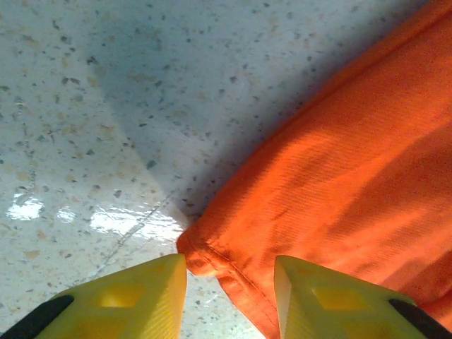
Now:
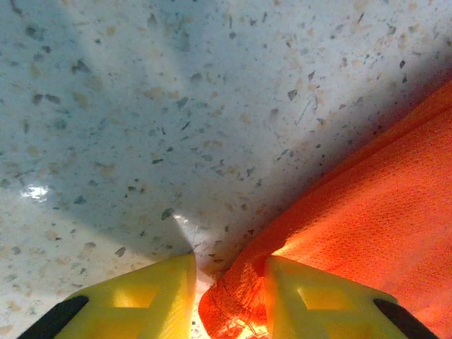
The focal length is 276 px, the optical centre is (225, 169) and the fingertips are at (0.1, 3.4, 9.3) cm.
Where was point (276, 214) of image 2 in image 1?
[230, 168]
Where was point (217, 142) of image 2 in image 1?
[183, 112]
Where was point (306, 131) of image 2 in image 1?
[246, 105]
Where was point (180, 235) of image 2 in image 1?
[160, 182]
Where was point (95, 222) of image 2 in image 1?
[100, 169]
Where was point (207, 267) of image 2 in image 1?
[182, 209]
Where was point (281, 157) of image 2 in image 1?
[229, 124]
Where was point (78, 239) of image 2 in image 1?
[88, 182]
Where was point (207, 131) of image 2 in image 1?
[176, 104]
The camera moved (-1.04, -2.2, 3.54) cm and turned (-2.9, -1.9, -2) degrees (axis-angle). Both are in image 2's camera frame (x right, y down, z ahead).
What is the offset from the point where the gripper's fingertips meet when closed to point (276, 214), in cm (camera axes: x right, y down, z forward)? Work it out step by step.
Same point in image 1: (230, 168)
Lens distortion: small
Without the rotation = (230, 168) rotated by (2.9, 1.9, 2) degrees = (239, 154)
Shift in y = 154 - 214 = -60 px
Pixels from centre = 154 - 169 = -15 px
Depth = (focal length * move down - pixels from centre * move ahead) / shift = (276 * (-2.2) - (-15) * 3.54) / (-60) = (-607.2 - (-53.1)) / (-60) = -554.1 / (-60) = 9.2 cm
Right of the camera = (x - centre x) * depth / focal length = (276 - 225) * 9.2 / 276 = 1.7 cm
Down from the camera = (y - centre y) * depth / focal length = (214 - 169) * 9.2 / 276 = 1.5 cm
Offset = (right, down, depth) - fingertips = (1.7, 1.5, 9.2) - (0.1, 3.4, 9.3) = (1.6, -1.9, -0.1) cm
Between the fingers? maybe
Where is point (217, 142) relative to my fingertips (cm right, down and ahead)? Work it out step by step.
Same point in image 1: (183, 112)
Lens distortion: small
Without the rotation = (183, 112) rotated by (2.9, 1.9, 2) degrees = (194, 96)
Shift in y = 96 - 142 = -46 px
Pixels from centre = 96 - 169 = -73 px
Depth = (focal length * move down - pixels from centre * move ahead) / shift = (276 * (-2.2) - (-73) * 3.54) / (-46) = (-607.2 - (-258.42)) / (-46) = -348.78 / (-46) = 7.6 cm
Right of the camera = (x - centre x) * depth / focal length = (217 - 225) * 7.6 / 276 = -0.2 cm
Down from the camera = (y - centre y) * depth / focal length = (142 - 169) * 7.6 / 276 = -0.7 cm
Offset = (right, down, depth) - fingertips = (-0.2, -0.7, 7.6) - (0.1, 3.4, 9.3) = (-0.3, -4.1, -1.7) cm
Between the fingers? no
